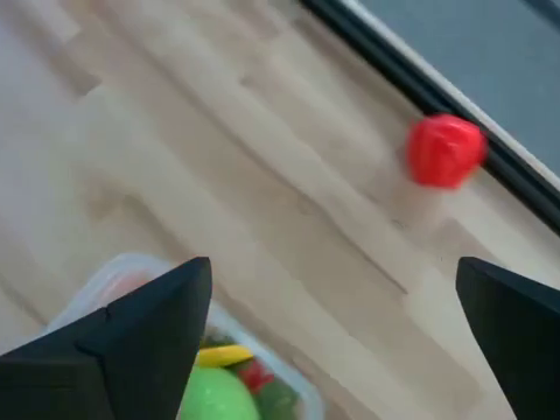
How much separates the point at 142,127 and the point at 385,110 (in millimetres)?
213

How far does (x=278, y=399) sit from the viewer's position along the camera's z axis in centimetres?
25.0

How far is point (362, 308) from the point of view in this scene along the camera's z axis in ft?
0.99

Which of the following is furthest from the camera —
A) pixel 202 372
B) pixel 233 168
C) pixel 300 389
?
pixel 233 168

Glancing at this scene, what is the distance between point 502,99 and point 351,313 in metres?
1.23

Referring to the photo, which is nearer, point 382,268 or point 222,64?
point 382,268

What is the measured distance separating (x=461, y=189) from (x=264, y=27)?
9.14 inches

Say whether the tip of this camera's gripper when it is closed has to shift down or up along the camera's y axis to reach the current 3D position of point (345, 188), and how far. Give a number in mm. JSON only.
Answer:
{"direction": "up", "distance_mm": 37}

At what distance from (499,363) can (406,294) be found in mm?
224

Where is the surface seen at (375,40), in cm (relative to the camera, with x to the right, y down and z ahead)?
(8.6, -15.2, 33.3)

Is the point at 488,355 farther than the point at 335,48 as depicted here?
No

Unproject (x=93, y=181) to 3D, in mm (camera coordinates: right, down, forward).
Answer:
(-154, -24, 329)

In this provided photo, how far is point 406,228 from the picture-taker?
1.025 ft

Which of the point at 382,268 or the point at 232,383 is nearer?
the point at 232,383

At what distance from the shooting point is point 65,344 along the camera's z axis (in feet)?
0.20

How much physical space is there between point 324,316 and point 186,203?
146mm

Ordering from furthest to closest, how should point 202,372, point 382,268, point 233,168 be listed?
point 233,168
point 382,268
point 202,372

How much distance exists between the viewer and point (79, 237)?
0.32m

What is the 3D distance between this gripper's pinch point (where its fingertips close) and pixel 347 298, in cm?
20.5

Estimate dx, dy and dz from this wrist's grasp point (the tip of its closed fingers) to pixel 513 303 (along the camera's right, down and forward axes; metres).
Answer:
(0.032, 0.003, -0.028)

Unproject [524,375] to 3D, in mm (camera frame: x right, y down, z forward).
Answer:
(53, 36, 77)

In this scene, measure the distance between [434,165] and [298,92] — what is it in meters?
0.14

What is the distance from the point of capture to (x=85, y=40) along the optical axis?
1.171ft

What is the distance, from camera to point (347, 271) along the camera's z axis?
307 millimetres

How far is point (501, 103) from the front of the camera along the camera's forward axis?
1.21 m

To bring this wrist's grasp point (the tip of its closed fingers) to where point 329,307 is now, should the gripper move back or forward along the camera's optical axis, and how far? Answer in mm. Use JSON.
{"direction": "forward", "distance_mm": 194}

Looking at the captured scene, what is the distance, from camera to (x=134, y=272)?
0.26 meters
